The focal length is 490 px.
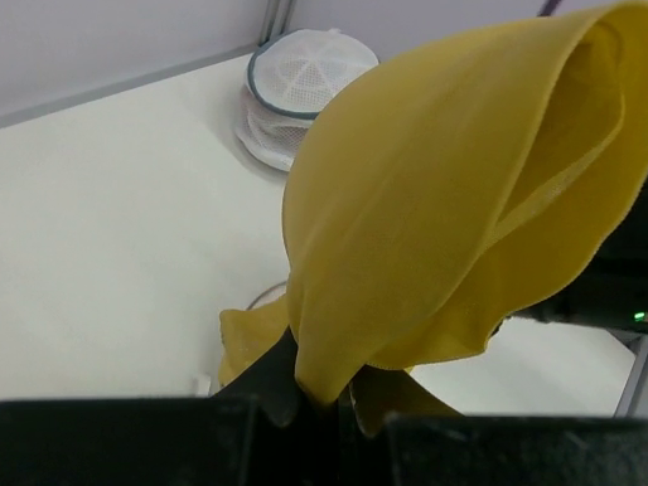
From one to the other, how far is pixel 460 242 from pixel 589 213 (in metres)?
0.051

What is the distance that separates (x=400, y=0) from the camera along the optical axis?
67.4cm

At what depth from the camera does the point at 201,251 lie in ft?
1.705

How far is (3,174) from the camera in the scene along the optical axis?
0.499 m

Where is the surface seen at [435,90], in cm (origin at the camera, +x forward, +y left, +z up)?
(7.5, -1.7, 2.3)

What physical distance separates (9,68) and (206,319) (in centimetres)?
34.7

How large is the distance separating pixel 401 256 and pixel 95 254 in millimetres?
468

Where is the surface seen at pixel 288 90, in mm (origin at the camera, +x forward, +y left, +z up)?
(575, 42, 178)

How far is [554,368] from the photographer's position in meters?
0.578

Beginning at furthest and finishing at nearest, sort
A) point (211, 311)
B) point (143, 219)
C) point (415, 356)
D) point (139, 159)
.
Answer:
point (139, 159) → point (143, 219) → point (211, 311) → point (415, 356)

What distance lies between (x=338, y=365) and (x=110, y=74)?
66.4 centimetres

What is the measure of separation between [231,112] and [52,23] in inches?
8.95

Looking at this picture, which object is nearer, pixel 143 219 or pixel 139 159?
pixel 143 219

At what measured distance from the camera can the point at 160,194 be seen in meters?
0.548

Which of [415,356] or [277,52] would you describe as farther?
[277,52]

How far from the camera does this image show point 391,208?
2.89 inches

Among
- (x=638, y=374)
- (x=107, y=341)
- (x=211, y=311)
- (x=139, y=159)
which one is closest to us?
(x=107, y=341)

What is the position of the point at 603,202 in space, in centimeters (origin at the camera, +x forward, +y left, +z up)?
(10.2, -5.8, 0.9)

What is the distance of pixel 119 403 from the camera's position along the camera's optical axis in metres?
0.034

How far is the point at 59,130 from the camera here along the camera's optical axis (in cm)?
55.8

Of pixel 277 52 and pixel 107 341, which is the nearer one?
pixel 107 341

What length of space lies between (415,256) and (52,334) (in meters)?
0.433

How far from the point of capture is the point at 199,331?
0.464 meters
